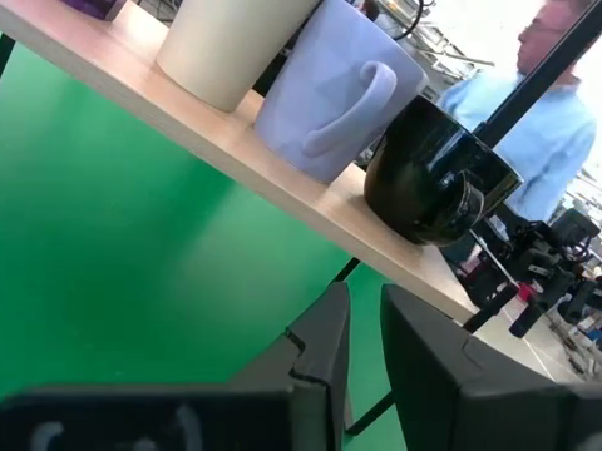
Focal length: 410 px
- am i right that the surface at column 197, row 256 is further from camera than the surface at column 332, row 123
A. No
B. Yes
- B.
- Camera distance of the surface at column 406, row 405?
A. 0.081 meters
B. 0.051 meters
- A.
- Which of the surface at column 472, row 35 and the surface at column 63, row 50 is at the front, depth-wise?
A. the surface at column 63, row 50
B. the surface at column 472, row 35
- A.
- Is the surface at column 256, row 222 less than 1.3 meters out from the lens?
A. Yes
B. No
- A.
- Between the surface at column 116, row 132 and the surface at column 256, row 222, what's the distance?
A. 0.215 meters
B. 0.381 meters
- A.
- Give the depth of the surface at column 116, row 132 relative to the camera.
A. 0.538 meters
B. 0.936 meters
C. 1.628 meters
D. 0.310 meters
- A.
